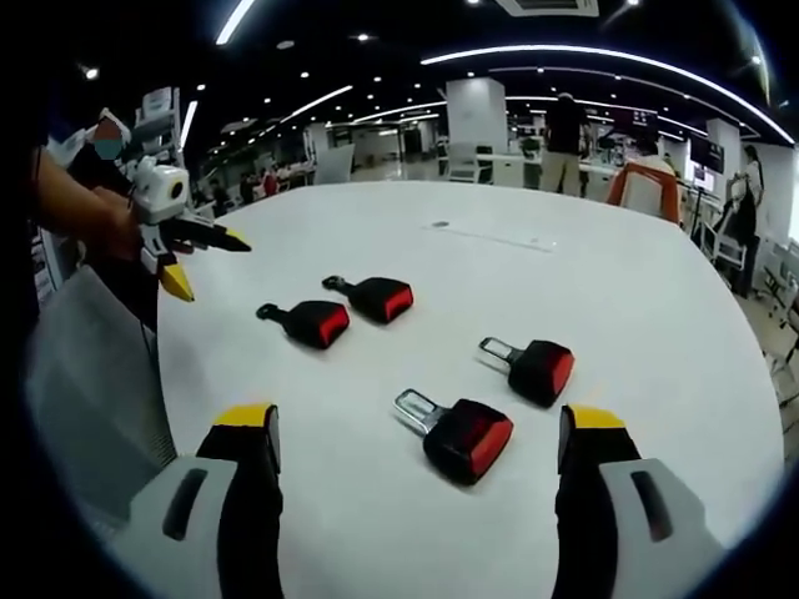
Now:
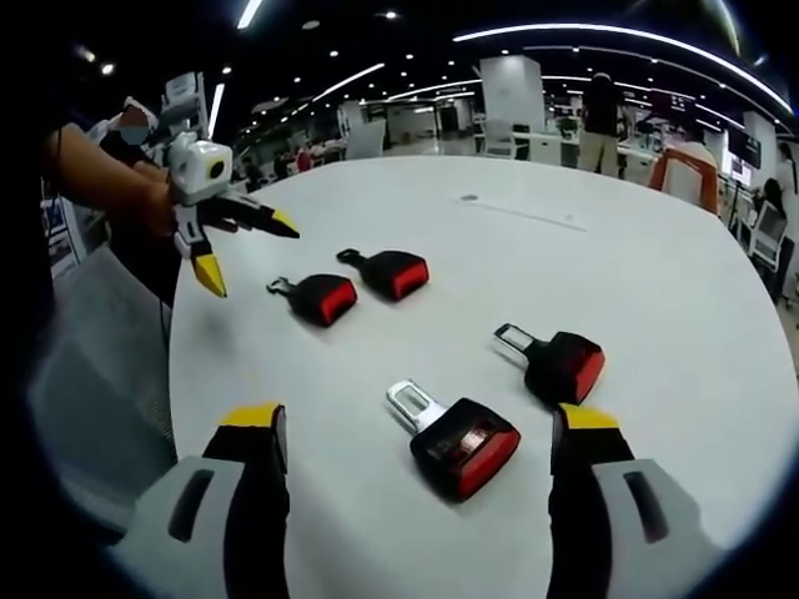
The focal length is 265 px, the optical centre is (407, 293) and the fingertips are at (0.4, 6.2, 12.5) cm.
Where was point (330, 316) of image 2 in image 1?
[328, 339]
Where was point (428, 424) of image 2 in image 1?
[434, 425]
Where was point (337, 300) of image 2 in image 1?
[333, 323]
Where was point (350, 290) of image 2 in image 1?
[343, 314]
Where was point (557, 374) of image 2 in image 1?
[536, 375]
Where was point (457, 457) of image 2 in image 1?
[467, 446]
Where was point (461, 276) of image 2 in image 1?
[440, 298]
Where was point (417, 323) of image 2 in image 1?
[408, 342]
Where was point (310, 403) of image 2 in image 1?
[320, 417]
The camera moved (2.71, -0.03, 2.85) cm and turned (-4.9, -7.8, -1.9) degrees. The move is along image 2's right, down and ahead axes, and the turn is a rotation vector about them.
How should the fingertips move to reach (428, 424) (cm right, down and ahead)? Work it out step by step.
Same point in image 1: (434, 425)
Lens distortion: small
Corrected for the turn = (434, 425) rotated by (4.9, 7.8, 1.9) degrees = (465, 402)
Parallax in x = 465 - 428 = 37 px
Pixels from centre = 465 - 407 = 58 px
Depth = (focal length · move right - pixels from centre · move ahead) / parallax = (265 · 2.71 - 58 · 2.85) / 37 = (718.15 - 165.3) / 37 = 552.85 / 37 = 14.9 cm
Right of the camera ≈ 1.3 cm
Down from the camera ≈ 8.1 cm
From the fingertips = (right, down, depth) - fingertips = (1.3, 8.1, 14.9) - (0.4, 6.2, 12.5) = (0.9, 1.9, 2.4) cm
Is that point where the fingertips would close? no
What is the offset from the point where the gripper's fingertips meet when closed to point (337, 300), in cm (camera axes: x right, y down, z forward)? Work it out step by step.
Same point in image 1: (333, 323)
Lens distortion: small
Corrected for the turn = (333, 323) rotated by (4.9, 7.8, 1.9) degrees = (370, 298)
Parallax in x = 370 - 337 = 33 px
Pixels from centre = 370 - 407 = -37 px
Depth = (focal length · move right - pixels from centre · move ahead) / parallax = (265 · 2.71 - (-37) · 2.85) / 33 = (718.15 - (-105.45)) / 33 = 823.6 / 33 = 25.0 cm
Right of the camera ≈ -6.8 cm
Down from the camera ≈ 0.6 cm
From the fingertips = (right, down, depth) - fingertips = (-6.8, 0.6, 25.0) - (0.4, 6.2, 12.5) = (-7.2, -5.6, 12.5) cm
Is that point where the fingertips would close? no
